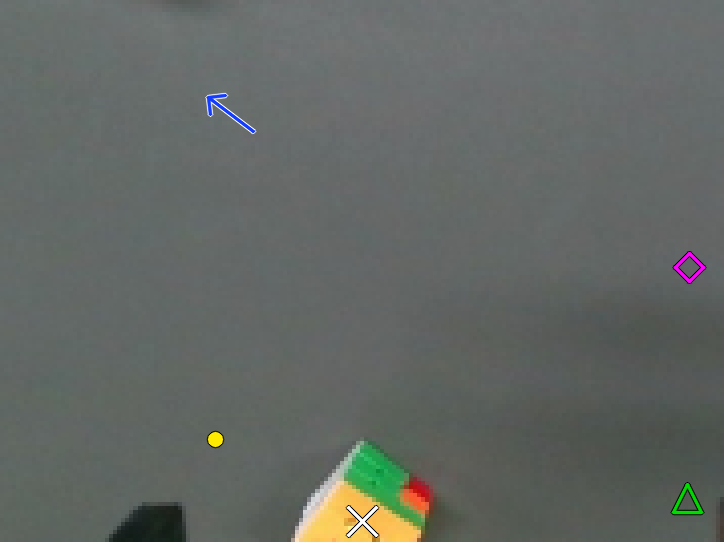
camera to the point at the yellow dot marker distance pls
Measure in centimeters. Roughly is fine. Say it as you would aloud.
sixty centimetres
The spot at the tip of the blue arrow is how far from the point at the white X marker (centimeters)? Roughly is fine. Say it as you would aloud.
twenty-six centimetres
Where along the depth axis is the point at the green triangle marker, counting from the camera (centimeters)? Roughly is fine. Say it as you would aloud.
fifty-six centimetres
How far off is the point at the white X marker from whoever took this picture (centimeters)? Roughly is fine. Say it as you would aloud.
fifty-three centimetres
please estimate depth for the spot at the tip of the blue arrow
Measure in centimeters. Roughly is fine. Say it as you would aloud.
fifty-five centimetres
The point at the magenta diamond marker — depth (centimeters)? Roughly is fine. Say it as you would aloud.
fifty-two centimetres
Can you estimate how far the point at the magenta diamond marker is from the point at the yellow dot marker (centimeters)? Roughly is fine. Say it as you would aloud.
thirty-one centimetres
